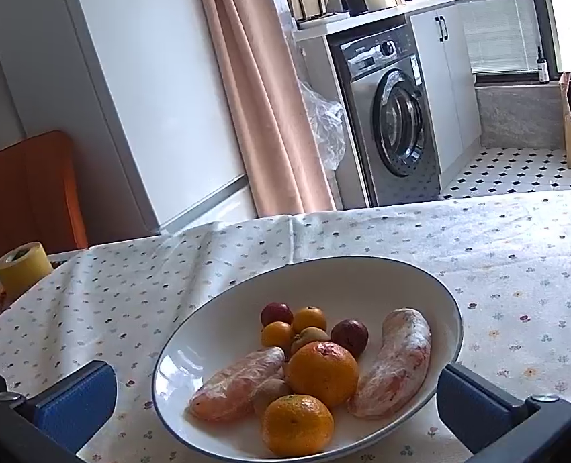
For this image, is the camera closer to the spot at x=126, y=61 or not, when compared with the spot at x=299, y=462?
No

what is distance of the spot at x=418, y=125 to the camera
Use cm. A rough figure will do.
210 cm

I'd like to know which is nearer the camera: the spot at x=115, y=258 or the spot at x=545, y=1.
The spot at x=115, y=258

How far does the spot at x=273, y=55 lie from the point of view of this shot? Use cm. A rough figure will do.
134 cm

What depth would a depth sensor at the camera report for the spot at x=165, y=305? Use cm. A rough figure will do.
50 cm

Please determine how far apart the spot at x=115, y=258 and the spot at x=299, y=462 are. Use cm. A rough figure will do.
49 cm

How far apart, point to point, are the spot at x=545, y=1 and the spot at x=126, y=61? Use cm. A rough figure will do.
228 cm

